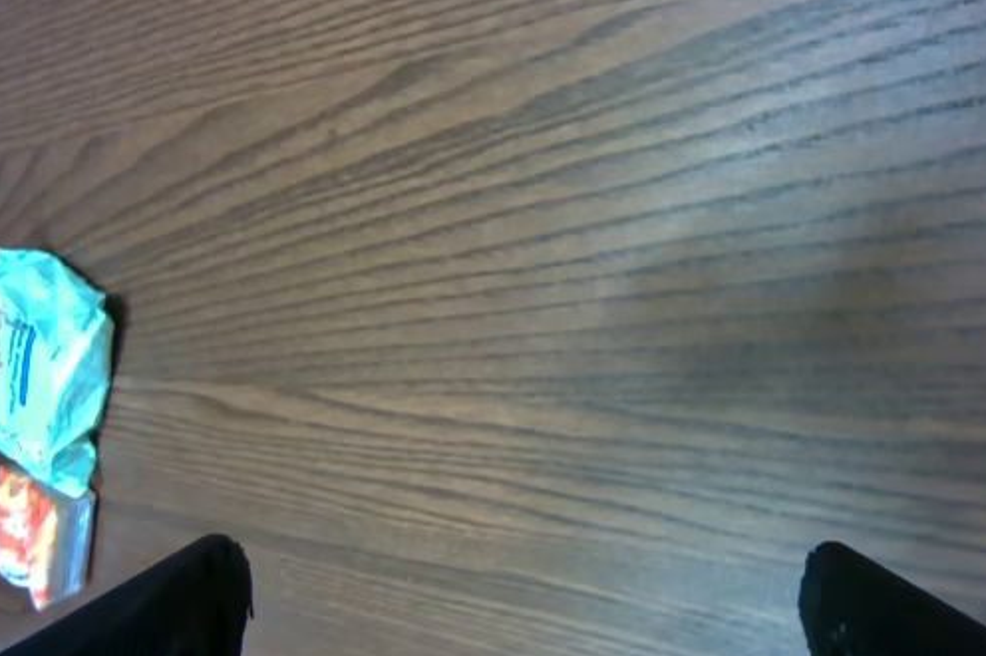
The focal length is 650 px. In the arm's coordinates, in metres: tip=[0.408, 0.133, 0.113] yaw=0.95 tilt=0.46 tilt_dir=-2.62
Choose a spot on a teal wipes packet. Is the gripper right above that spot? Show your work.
Teal wipes packet: pixel (46, 321)
Going straight down, the gripper lands at: (686, 365)
Error right in the image: about -0.297 m
Error up in the image: about -0.011 m (measured parallel to the ground, though from here the point appears above the landing spot)
Image right, in the arm's axes = (cos(yaw), sin(yaw)) = (cos(0.95), sin(0.95)) = (0.582, 0.813)
Image up, in the arm's axes = (-sin(yaw), cos(yaw)) = (-0.813, 0.582)
Move = error right * image right + error up * image up = -0.297 * (0.582, 0.813) + (-0.011) * (-0.813, 0.582) = (-0.164, -0.248) m
New position = tip + move = (0.408, 0.133) + (-0.164, -0.248) = (0.244, -0.115) m
Length of the move = sqrt((-0.164)^2 + (-0.248)^2) = 0.297 m
Lined up (within 0.02 m)? 0.297 >= 0.02, so no
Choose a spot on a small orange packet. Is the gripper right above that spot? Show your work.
Small orange packet: pixel (42, 517)
Going straight down, the gripper lands at: (686, 365)
Error right in the image: about -0.335 m
Error up in the image: about -0.124 m
Image right, in the arm's axes = (cos(yaw), sin(yaw)) = (cos(0.95), sin(0.95)) = (0.582, 0.813)
Image up, in the arm's axes = (-sin(yaw), cos(yaw)) = (-0.813, 0.582)
Move = error right * image right + error up * image up = -0.335 * (0.582, 0.813) + (-0.124) * (-0.813, 0.582) = (-0.094, -0.345) m
New position = tip + move = (0.408, 0.133) + (-0.094, -0.345) = (0.314, -0.212) m
Length of the move = sqrt((-0.094)^2 + (-0.345)^2) = 0.358 m
Lined up (within 0.02 m)? 0.358 >= 0.02, so no
